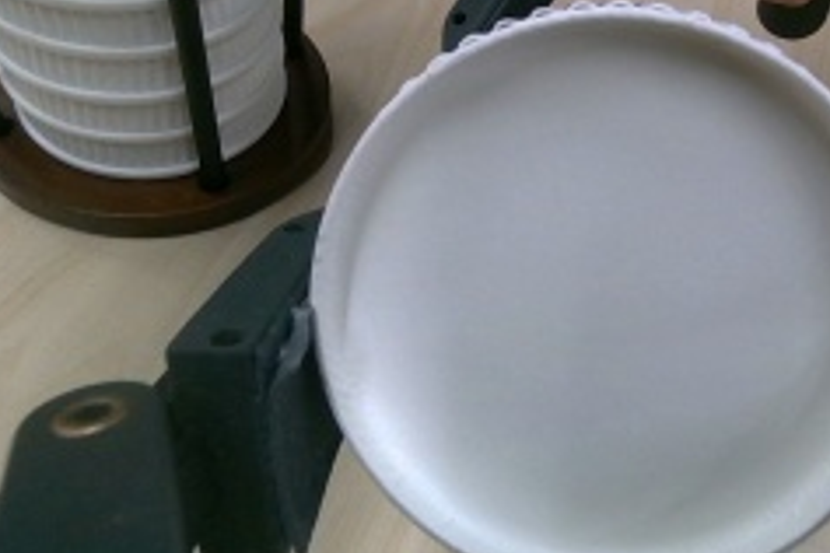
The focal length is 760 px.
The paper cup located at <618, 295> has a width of 2.3 inches.
